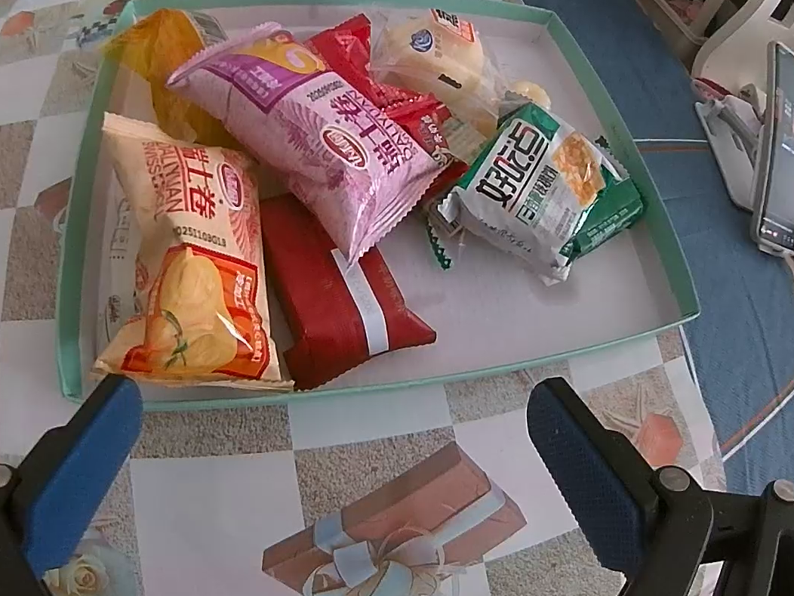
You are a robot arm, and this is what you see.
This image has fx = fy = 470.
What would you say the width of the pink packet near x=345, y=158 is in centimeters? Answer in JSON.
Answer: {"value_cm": 4.2}
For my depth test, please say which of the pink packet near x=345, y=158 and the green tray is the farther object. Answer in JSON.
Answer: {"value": "green tray"}
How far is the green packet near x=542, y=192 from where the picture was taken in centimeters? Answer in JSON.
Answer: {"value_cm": 17.2}
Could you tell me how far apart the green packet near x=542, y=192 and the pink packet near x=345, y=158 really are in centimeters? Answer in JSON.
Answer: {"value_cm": 8.3}
